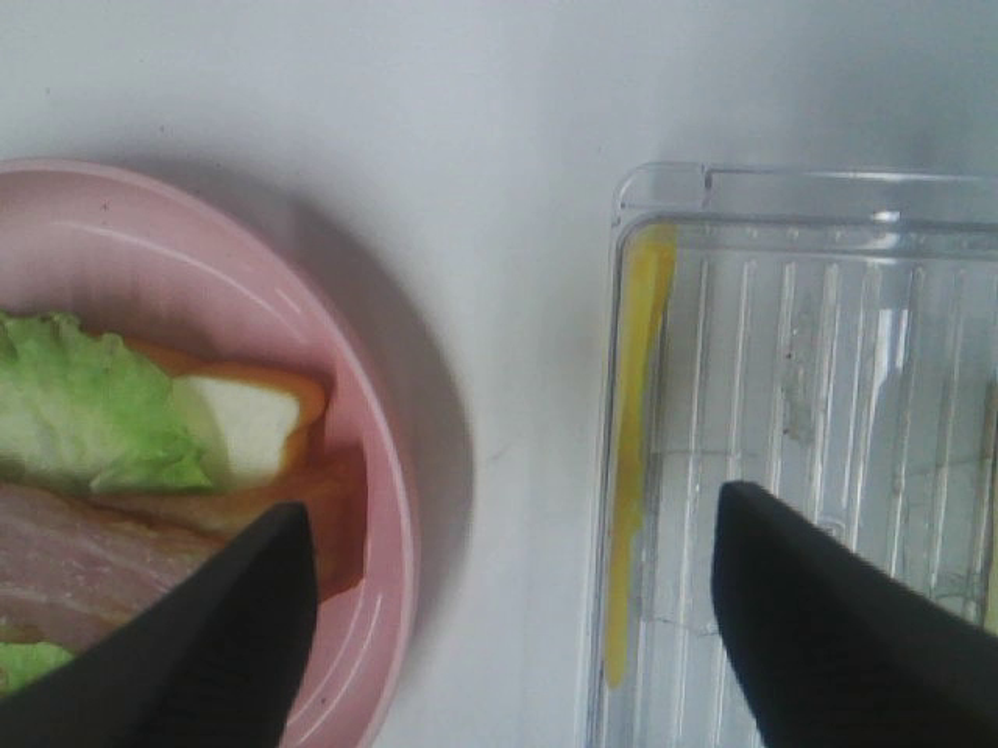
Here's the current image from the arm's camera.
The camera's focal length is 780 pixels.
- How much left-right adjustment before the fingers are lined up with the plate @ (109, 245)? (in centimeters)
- Close to 11 centimeters to the left.
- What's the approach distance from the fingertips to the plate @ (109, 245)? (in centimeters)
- 13 centimeters more.
